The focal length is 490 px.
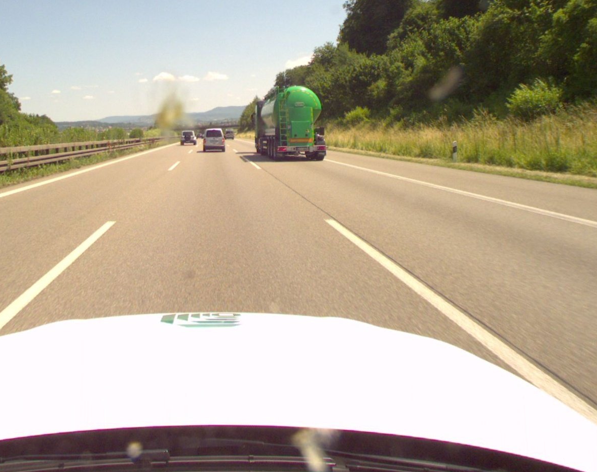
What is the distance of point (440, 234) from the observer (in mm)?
7692

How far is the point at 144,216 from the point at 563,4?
26.3 meters

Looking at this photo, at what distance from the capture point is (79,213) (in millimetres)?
8860

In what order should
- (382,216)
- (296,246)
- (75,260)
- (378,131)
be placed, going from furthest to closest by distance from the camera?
(378,131)
(382,216)
(296,246)
(75,260)

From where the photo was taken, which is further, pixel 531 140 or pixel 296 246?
pixel 531 140

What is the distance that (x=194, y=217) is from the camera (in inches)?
342

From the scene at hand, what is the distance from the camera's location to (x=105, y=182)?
14308 millimetres

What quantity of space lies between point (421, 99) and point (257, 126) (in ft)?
50.4

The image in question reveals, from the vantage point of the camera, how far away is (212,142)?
1403 inches

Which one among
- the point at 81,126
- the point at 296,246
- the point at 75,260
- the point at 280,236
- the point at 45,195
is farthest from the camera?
the point at 81,126

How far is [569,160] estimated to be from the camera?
17838 mm

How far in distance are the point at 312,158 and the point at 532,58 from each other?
14075 mm

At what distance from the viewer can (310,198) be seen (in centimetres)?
1114

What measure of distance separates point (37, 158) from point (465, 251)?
15.9 m

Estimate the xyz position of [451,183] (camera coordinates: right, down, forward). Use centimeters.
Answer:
(393, -148, 1431)

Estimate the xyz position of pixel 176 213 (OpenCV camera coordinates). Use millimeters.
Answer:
(-2272, -371, 8918)

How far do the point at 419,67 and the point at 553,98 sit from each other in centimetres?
2101

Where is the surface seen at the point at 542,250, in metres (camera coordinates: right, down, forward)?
(2.83, 0.08, 6.88)

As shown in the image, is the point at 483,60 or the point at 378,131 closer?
the point at 483,60

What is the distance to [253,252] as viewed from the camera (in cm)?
627

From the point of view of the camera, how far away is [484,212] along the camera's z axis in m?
9.62

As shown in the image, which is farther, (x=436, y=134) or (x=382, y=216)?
(x=436, y=134)

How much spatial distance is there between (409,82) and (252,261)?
3969 centimetres
